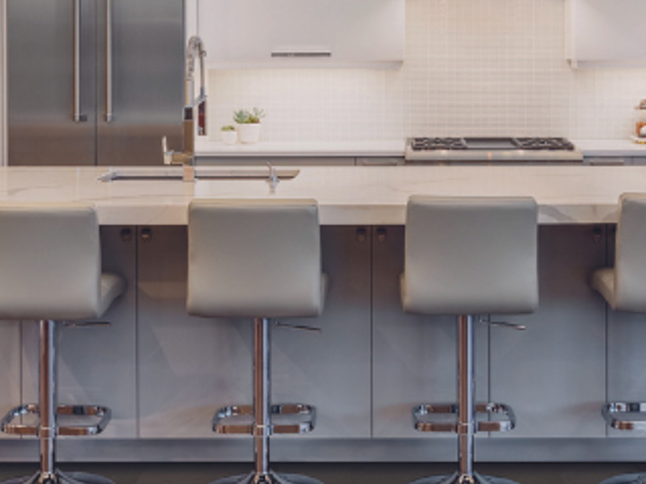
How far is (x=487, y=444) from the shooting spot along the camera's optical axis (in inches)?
161

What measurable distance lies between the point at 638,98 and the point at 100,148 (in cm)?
289

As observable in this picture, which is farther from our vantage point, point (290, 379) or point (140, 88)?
point (140, 88)

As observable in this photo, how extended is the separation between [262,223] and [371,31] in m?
3.02

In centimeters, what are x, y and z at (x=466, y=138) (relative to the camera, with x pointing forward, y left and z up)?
(661, -78, 56)

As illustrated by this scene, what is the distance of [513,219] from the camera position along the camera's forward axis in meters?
3.38

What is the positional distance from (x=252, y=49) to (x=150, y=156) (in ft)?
2.44

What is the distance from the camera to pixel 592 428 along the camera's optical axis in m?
3.94

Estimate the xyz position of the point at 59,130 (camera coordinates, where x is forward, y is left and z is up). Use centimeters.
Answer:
(618, 131, 56)

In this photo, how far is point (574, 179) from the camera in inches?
164

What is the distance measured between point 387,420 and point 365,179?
0.82 meters

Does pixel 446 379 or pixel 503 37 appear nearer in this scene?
pixel 446 379

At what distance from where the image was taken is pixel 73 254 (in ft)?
11.3

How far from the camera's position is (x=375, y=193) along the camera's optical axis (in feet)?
12.4

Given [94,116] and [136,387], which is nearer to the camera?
[136,387]

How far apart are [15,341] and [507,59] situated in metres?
3.53

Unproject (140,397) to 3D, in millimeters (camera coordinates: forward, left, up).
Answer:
(3989, 580, -496)

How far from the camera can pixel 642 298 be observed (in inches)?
134

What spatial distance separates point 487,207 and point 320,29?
3047mm

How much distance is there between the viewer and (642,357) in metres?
3.91

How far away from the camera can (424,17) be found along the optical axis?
21.7 feet
